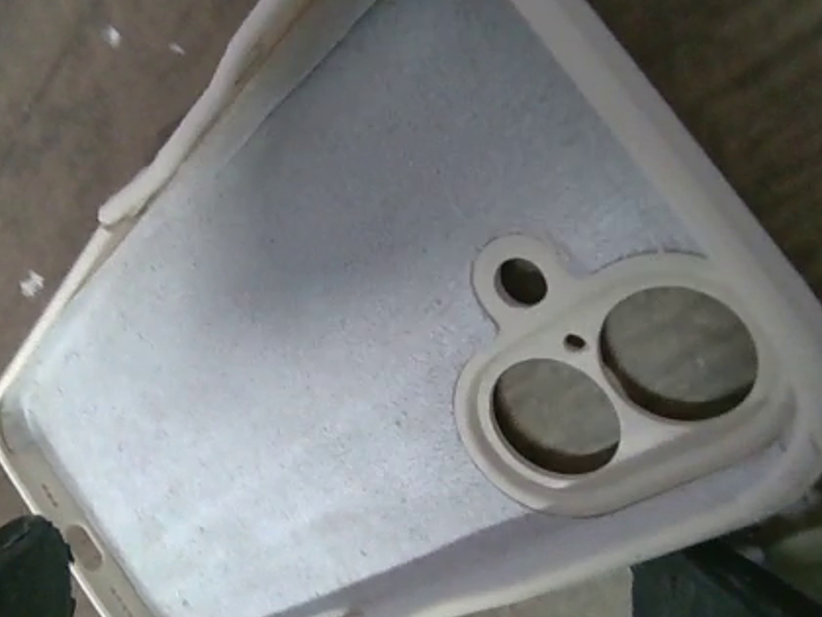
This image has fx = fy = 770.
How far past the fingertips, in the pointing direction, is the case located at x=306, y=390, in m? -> 0.03 m
